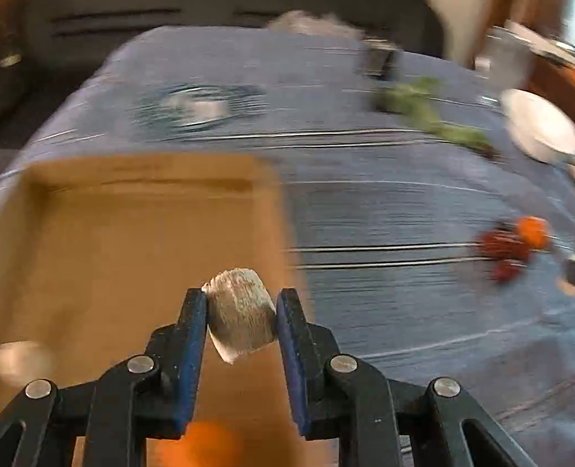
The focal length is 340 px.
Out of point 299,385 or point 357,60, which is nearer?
point 299,385

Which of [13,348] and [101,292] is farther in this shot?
[101,292]

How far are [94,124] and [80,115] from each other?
3.2cm

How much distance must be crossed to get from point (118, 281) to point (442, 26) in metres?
1.513

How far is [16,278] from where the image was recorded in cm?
18.6

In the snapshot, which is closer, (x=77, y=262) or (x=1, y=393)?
(x=1, y=393)

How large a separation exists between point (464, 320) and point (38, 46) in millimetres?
1624

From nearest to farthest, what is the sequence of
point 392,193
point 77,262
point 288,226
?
point 77,262
point 288,226
point 392,193

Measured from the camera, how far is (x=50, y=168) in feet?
0.727

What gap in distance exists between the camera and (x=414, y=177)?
0.324 meters

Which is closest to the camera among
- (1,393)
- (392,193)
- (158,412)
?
(158,412)

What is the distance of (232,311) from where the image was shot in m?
0.119

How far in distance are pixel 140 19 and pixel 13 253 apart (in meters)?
1.227

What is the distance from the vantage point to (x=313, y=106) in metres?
0.391

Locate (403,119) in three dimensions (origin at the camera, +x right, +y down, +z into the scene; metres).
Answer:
(0.153, -0.143, 0.406)

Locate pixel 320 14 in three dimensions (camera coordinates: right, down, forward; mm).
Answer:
(147, -804, 1084)

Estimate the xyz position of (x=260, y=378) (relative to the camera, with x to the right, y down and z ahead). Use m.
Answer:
(-0.014, 0.082, 0.182)

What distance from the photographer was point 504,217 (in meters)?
0.313

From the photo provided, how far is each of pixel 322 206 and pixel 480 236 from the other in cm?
15.9

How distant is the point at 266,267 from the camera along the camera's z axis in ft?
0.763

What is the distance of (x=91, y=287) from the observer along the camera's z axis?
7.75 inches

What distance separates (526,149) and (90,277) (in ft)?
1.842

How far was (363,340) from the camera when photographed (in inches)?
8.29
